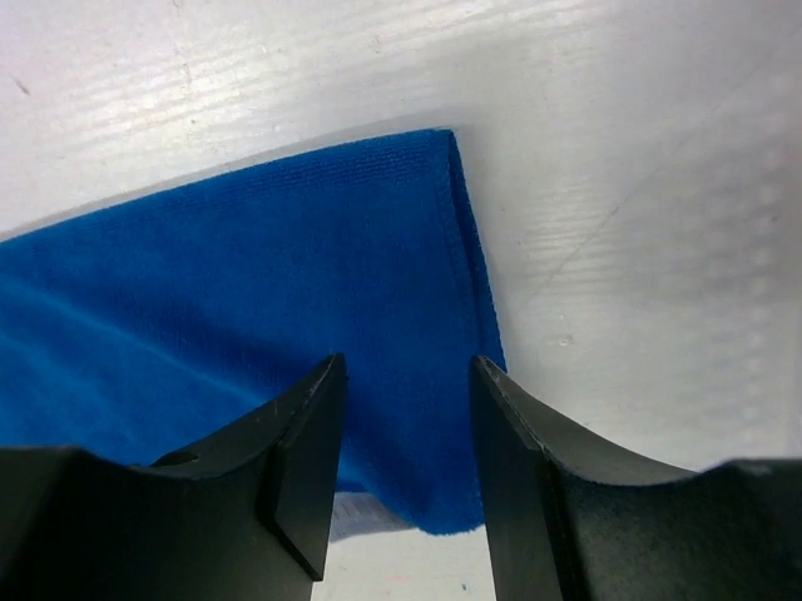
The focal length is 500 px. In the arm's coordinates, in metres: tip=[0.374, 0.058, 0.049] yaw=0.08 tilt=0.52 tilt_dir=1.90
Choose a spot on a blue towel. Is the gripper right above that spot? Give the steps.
Blue towel: at (159, 313)
Where the gripper would land: (419, 326)
Error right in the image ≈ -0.101 m
Error up in the image ≈ 0.000 m
Image right, in the arm's axes = (cos(yaw), sin(yaw)) = (cos(0.08), sin(0.08)) = (0.997, 0.080)
Image up, in the arm's axes = (-sin(yaw), cos(yaw)) = (-0.080, 0.997)
Move = error right × image right + error up × image up = -0.101 × (0.997, 0.080) + 0.000 × (-0.080, 0.997) = (-0.101, -0.008) m
Goal = tip + move = (0.374, 0.058) + (-0.101, -0.008) = (0.273, 0.050) m
Distance to move = √((-0.101)² + (-0.008)²) = 0.101 m
Lined up (within 0.02 m)? 0.101 ≥ 0.02, so no
